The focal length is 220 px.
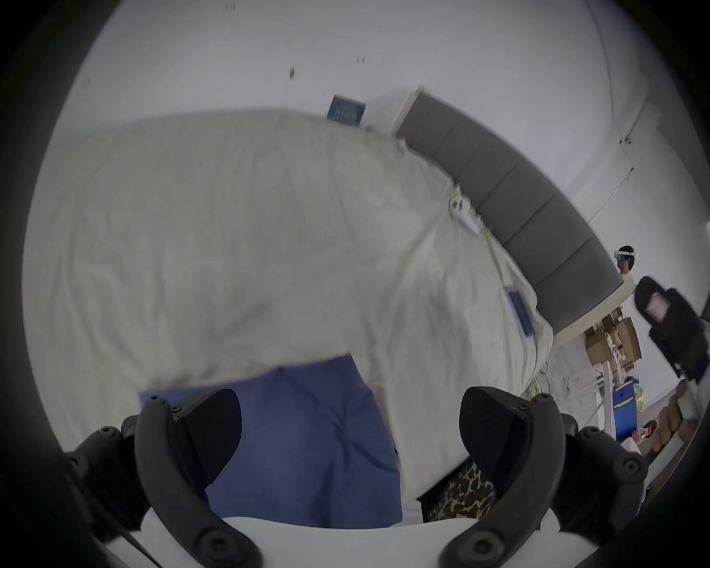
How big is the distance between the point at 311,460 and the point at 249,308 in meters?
0.181

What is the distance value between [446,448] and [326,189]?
507mm

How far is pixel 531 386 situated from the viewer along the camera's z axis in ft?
1.277

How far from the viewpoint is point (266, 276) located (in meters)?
0.266

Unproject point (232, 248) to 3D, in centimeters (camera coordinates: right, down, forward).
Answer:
(-16.8, -4.9, 26.6)

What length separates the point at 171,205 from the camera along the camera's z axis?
0.834ft

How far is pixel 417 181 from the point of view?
63.0 cm

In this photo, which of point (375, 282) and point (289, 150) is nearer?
point (375, 282)

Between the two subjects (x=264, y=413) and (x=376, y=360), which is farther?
(x=376, y=360)

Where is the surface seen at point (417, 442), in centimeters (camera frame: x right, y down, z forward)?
(8.2, 20.4, 22.3)

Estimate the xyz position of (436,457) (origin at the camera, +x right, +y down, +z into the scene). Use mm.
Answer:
(111, 235, 219)

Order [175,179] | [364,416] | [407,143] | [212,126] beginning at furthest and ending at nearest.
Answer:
[407,143]
[212,126]
[175,179]
[364,416]

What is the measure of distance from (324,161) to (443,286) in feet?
1.359

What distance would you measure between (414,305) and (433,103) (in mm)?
974

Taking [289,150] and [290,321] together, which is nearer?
[290,321]

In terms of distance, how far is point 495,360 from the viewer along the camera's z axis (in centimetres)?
35.7

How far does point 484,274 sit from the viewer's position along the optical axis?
1.636ft

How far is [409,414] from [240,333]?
230 mm

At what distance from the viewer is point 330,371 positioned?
8.97 inches

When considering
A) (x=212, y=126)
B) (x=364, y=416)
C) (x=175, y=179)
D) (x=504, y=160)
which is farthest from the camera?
(x=504, y=160)

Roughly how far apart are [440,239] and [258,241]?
398mm

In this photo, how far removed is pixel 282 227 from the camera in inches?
12.63

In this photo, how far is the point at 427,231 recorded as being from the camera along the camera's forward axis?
478mm
